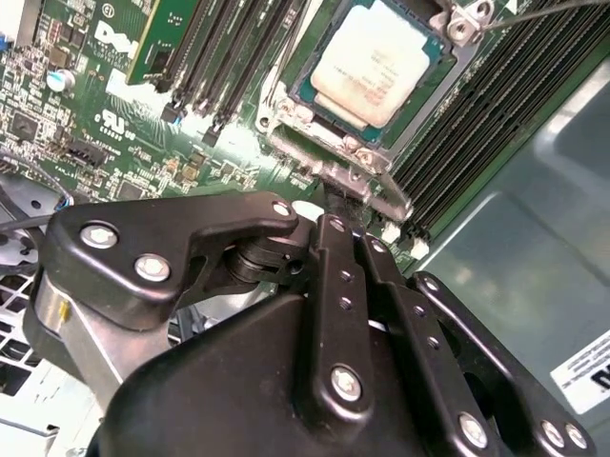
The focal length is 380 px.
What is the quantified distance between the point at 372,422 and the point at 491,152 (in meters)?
0.17

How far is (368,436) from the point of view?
6.3 centimetres

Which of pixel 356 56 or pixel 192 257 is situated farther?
pixel 356 56

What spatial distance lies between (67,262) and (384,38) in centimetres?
15.1

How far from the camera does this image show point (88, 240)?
0.225ft

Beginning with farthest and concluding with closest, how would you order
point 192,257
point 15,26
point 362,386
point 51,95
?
point 51,95, point 15,26, point 192,257, point 362,386

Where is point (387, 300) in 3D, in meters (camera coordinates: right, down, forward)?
(0.022, 0.019, 0.099)

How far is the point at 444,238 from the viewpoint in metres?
0.22

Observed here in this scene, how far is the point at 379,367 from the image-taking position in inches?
3.17

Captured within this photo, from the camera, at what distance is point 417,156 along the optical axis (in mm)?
195

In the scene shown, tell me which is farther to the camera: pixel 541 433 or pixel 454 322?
pixel 454 322

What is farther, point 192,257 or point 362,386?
point 192,257

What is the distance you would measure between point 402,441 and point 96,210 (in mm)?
73

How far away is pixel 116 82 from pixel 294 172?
0.10 metres

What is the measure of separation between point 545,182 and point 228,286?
15.4cm

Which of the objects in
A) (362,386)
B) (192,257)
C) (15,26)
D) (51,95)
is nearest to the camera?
(362,386)

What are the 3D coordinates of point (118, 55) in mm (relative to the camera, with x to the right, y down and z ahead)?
(-85, -79, 172)

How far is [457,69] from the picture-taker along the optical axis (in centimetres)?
17.4

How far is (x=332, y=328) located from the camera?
0.07m

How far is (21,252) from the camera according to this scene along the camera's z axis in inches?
9.41

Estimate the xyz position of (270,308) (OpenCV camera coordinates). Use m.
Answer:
(-0.007, 0.018, 0.083)

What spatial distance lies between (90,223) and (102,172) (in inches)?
5.81

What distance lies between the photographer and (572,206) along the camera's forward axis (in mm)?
155
